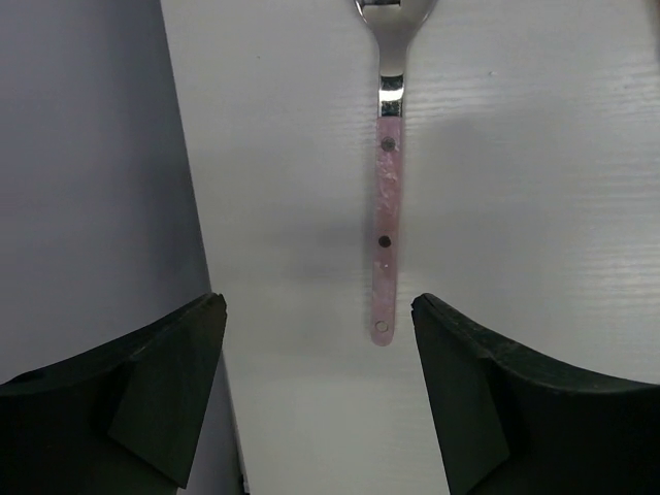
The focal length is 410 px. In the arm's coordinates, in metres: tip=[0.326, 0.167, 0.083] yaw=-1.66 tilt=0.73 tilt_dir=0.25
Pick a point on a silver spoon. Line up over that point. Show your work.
Silver spoon: pixel (395, 21)
Where the gripper would land: (357, 258)
Offset right in the image ~ 0.018 m
Offset up in the image ~ 0.110 m
Image right, in the arm's axes = (cos(yaw), sin(yaw)) = (cos(-1.66), sin(-1.66)) = (-0.089, -0.996)
Image up, in the arm's axes = (-sin(yaw), cos(yaw)) = (0.996, -0.089)
Move = offset right * image right + offset up * image up = 0.018 * (-0.089, -0.996) + 0.110 * (0.996, -0.089) = (0.108, -0.028) m
Goal = tip + move = (0.326, 0.167) + (0.108, -0.028) = (0.434, 0.139) m
Length of the move = sqrt(0.108**2 + (-0.028)**2) = 0.112 m
Lined up before moving (within 0.02 m)? 0.112 >= 0.02, so no
